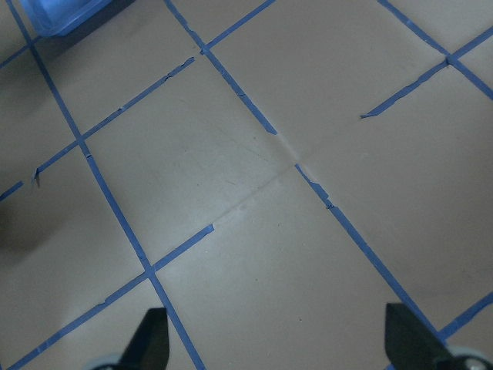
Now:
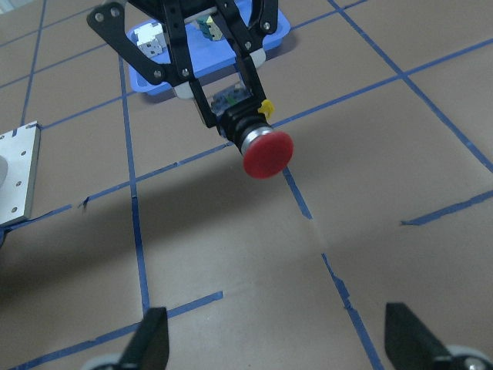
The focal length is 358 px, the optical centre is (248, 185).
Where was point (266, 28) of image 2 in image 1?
moved
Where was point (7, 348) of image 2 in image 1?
[18, 335]
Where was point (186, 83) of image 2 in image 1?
moved
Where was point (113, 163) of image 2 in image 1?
[50, 124]
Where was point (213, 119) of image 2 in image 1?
moved
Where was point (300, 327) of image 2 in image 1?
[292, 236]
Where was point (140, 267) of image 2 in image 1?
[123, 224]
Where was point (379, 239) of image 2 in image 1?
[344, 137]
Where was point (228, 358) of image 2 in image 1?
[236, 280]
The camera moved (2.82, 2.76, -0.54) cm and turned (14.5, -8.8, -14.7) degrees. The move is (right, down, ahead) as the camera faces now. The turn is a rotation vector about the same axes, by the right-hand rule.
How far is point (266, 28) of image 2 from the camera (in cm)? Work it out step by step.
Same point in image 1: it moved, so can't triangulate
Depth ≈ 26.9 cm
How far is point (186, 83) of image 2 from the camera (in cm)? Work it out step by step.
Same point in image 1: it moved, so can't triangulate
Depth ≈ 27.0 cm
